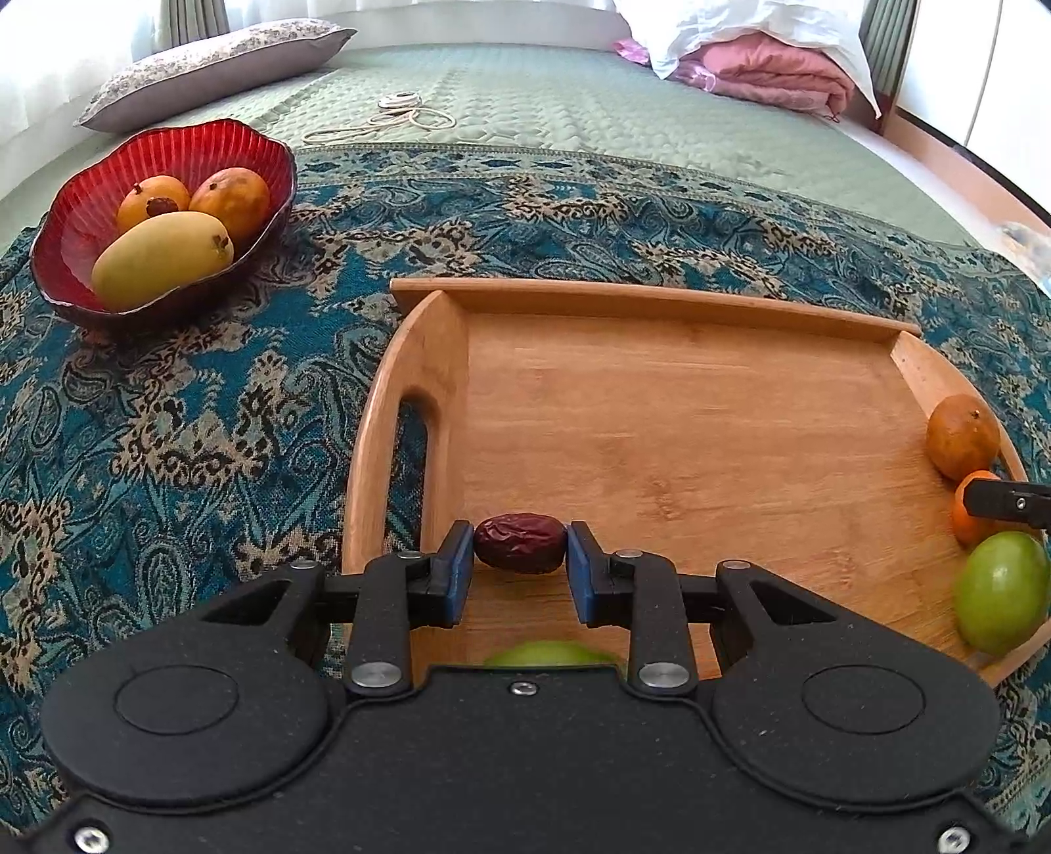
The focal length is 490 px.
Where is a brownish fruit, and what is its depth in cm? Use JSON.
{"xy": [512, 540], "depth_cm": 13.6}
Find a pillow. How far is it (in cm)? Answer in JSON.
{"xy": [165, 84], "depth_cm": 65.8}
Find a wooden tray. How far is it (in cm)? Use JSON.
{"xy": [706, 428], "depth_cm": 22.3}
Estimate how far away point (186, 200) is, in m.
0.282
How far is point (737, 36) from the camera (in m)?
0.849
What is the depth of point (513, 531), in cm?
13.9
